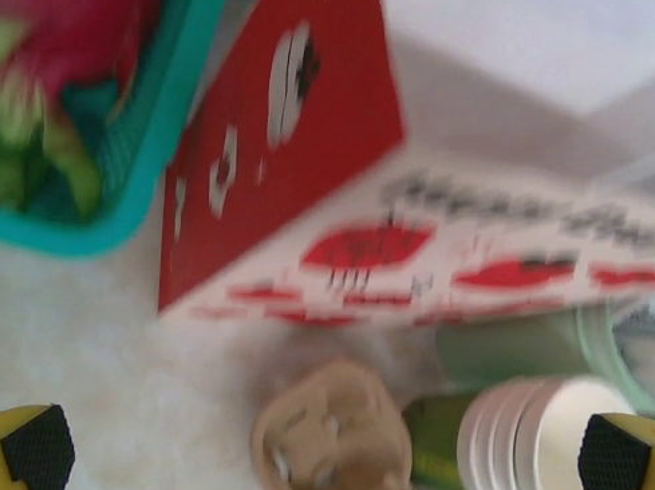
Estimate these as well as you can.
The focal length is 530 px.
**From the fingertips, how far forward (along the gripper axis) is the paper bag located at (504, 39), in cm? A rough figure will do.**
~20 centimetres

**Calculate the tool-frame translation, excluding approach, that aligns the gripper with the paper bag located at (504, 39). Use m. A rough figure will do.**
0.08 metres to the right, 0.05 metres up

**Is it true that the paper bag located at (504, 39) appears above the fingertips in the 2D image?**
yes

